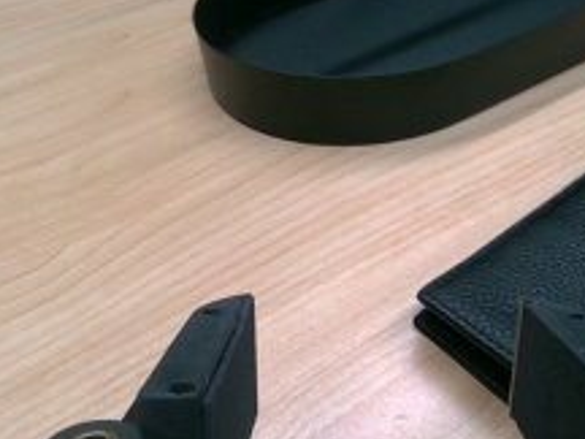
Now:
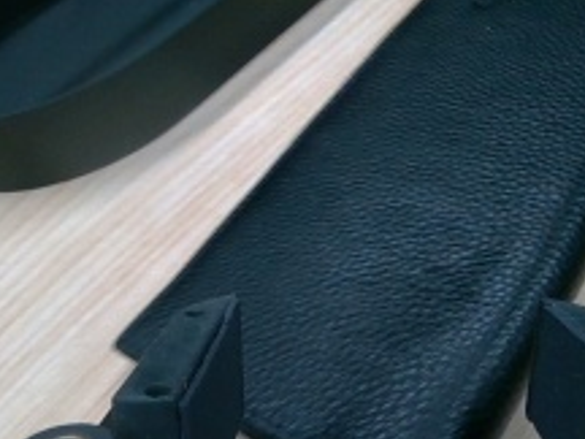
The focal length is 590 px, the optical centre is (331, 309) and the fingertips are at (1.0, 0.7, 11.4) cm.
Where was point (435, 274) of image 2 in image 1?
out of view
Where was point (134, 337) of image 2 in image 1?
[437, 292]
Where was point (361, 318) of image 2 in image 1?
out of view
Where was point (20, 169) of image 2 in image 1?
[304, 124]
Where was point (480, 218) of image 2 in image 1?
out of view
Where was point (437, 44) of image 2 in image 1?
out of view
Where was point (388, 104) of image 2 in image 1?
out of view
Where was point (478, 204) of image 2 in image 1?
out of view
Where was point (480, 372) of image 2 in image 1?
out of view
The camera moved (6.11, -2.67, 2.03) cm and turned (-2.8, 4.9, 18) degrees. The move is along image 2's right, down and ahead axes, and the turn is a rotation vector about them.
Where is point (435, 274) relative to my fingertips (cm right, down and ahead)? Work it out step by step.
In image 1: out of view, so can't triangulate
Depth ≈ 13.4 cm
Right of the camera = (x − centre x) × depth / focal length = (435 − 331) × 13.4 / 590 = 2.4 cm
Down from the camera = (y − centre y) × depth / focal length = (274 − 309) × 13.4 / 590 = -0.8 cm
From the fingertips = (right, down, depth) − fingertips = (2.4, -0.8, 13.4) − (1.0, 0.7, 11.4) = (1.4, -1.5, 2.0) cm
Would the fingertips close on that exact spot? no
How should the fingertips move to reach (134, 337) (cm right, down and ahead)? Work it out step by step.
In image 1: (437, 292)
Lens distortion: small
With the camera's turn undone = (437, 292) rotated by (2.8, -4.9, -18) degrees = (372, 240)
Parallax in x = 372 − 134 = 238 px
Pixels from centre = 372 − 331 = 41 px
Depth = (focal length × move right − pixels from centre × move ahead) / parallax = (590 × 6.11 − 41 × 2.03) / 238 = (3604.9 − 83.23) / 238 = 3521.67 / 238 = 14.8 cm
Right of the camera = (x − centre x) × depth / focal length = (134 − 331) × 14.8 / 590 = -4.9 cm
Down from the camera = (y − centre y) × depth / focal length = (337 − 309) × 14.8 / 590 = 0.7 cm
From the fingertips = (right, down, depth) − fingertips = (-4.9, 0.7, 14.8) − (1.0, 0.7, 11.4) = (-5.9, 0.0, 3.4) cm
Would the fingertips close on that exact spot? no
